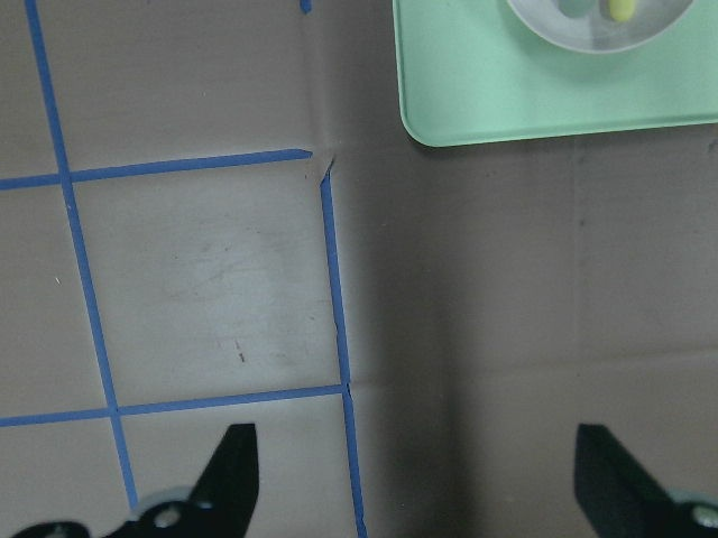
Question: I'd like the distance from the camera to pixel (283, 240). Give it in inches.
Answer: 20 inches

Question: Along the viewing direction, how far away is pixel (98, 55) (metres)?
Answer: 0.47 metres

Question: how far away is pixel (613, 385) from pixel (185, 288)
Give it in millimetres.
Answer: 451 millimetres

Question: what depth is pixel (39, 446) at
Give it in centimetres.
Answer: 55 centimetres

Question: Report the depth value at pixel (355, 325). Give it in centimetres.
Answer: 53 centimetres

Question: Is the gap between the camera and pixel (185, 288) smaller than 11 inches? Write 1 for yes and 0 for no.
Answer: 0

